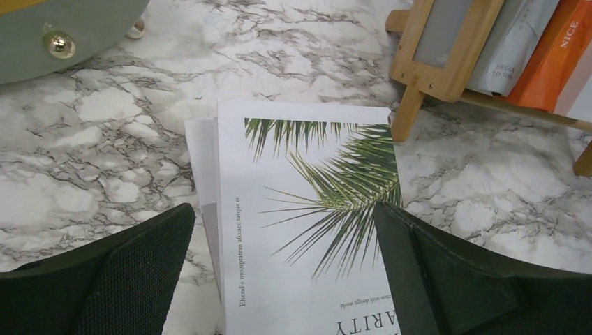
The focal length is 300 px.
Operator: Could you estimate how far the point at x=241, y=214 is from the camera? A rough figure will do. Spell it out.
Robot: ten inches
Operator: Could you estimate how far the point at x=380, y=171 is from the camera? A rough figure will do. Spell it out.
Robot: twelve inches
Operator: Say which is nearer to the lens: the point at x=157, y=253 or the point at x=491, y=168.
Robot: the point at x=157, y=253
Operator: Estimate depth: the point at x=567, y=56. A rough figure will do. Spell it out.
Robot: ten inches
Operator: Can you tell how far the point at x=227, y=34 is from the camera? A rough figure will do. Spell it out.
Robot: fifteen inches
